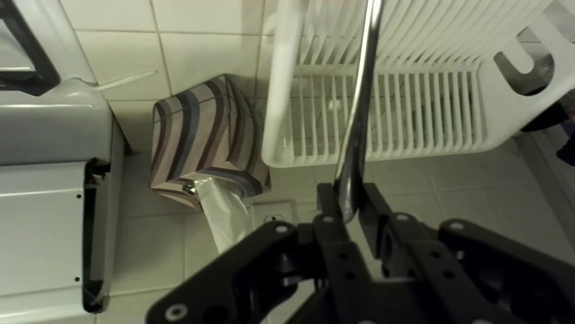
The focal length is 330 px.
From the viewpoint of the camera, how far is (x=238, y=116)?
41.8 cm

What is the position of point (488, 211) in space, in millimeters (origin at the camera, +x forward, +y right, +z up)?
(619, 373, -89)

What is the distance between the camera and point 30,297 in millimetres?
349

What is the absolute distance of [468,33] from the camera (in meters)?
0.392

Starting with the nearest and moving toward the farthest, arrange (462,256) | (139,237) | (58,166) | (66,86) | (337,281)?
(337,281) < (462,256) < (58,166) < (66,86) < (139,237)

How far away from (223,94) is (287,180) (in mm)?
215

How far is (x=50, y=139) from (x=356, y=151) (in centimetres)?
45.0

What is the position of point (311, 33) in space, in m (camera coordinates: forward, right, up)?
(0.367, 0.025, 0.146)

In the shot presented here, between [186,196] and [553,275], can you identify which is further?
[186,196]

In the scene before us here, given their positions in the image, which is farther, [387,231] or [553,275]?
[387,231]

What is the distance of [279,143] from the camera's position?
390 millimetres

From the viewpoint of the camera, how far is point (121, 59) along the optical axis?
0.386 meters

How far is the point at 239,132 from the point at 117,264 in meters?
0.269

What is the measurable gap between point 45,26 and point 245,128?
0.235 m

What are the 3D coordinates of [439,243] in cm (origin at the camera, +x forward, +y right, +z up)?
(10.3, 4.7, -2.5)

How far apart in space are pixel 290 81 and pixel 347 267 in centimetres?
22.8

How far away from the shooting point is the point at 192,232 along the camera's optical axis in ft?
1.678

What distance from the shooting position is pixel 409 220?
4.97 inches

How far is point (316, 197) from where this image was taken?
0.573 metres

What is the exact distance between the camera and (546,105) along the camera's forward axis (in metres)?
0.391

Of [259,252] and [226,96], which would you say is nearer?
[259,252]

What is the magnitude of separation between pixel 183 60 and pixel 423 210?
47.0 centimetres

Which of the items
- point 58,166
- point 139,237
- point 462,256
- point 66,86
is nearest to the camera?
point 462,256
